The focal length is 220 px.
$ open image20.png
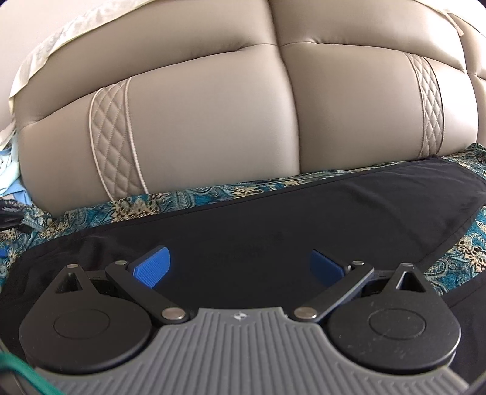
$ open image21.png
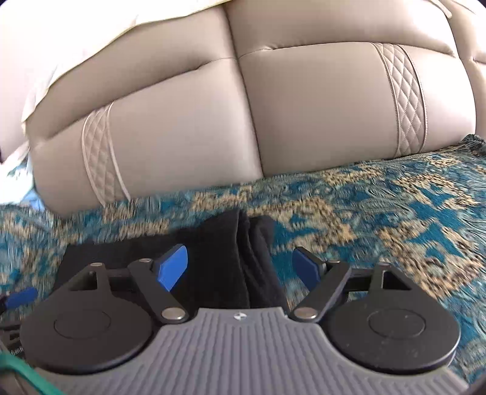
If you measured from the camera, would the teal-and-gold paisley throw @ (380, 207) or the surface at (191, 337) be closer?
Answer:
The surface at (191, 337)
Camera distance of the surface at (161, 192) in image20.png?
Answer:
Around 0.385 m
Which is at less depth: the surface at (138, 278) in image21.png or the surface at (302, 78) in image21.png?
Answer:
The surface at (138, 278) in image21.png
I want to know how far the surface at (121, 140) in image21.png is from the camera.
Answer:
Around 0.408 m
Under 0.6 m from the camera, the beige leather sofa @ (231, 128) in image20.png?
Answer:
Yes
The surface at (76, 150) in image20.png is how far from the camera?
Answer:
Around 0.347 m
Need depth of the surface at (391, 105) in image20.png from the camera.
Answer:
Around 0.349 m
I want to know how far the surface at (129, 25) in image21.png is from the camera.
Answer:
Around 0.348 m
